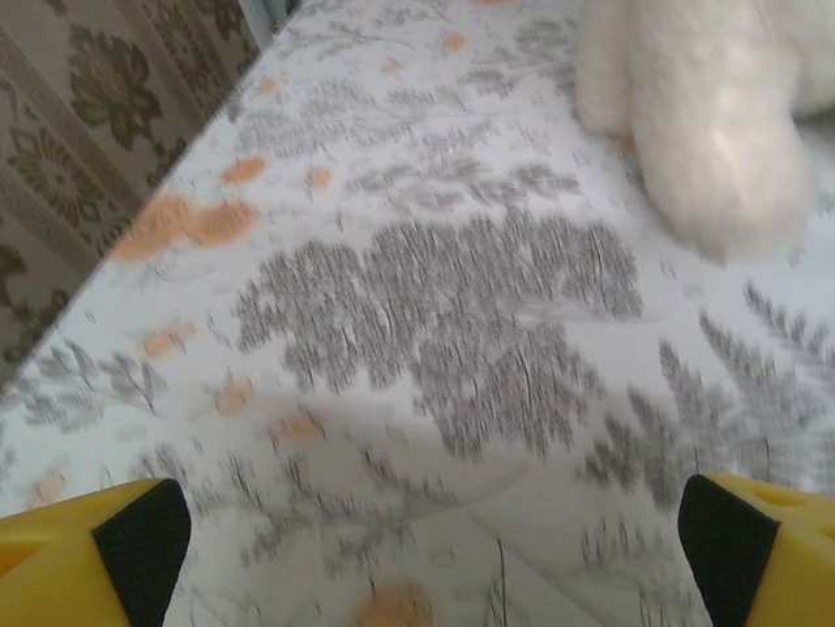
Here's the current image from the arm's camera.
What's the distance from the claw tips to the fluffy white teddy bear located at (705, 116)?
Answer: 14.6 centimeters
